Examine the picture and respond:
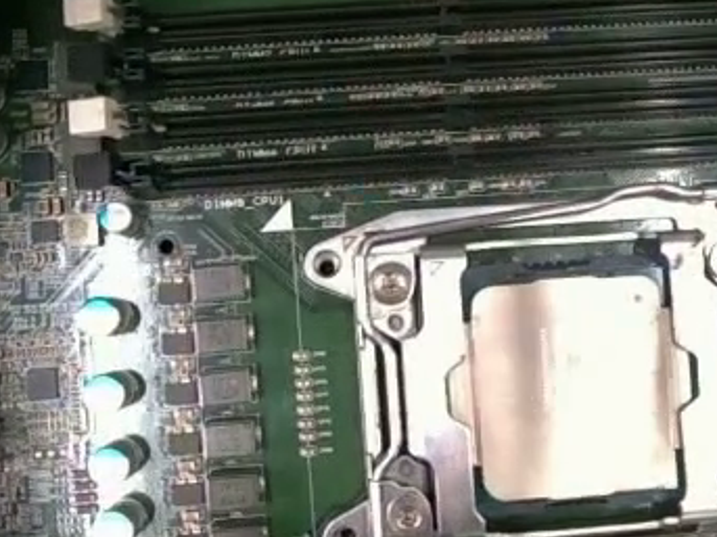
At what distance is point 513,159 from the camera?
0.570ft

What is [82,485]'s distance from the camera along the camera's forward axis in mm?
169

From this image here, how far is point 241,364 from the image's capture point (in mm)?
168

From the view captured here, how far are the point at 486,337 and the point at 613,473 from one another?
0.124 ft

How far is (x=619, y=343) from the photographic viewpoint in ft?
0.54

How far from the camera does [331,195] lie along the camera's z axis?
174 mm

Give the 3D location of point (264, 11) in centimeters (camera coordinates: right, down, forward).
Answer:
(-1.9, -5.2, 17.1)

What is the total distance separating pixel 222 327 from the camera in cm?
16.4

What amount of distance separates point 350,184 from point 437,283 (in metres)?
0.03

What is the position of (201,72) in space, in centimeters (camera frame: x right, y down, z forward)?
(-3.2, -4.0, 17.2)

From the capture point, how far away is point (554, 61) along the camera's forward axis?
174 millimetres

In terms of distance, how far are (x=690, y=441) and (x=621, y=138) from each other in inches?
2.54

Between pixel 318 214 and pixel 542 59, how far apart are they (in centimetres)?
5.7

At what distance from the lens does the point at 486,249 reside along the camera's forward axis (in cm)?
17.1
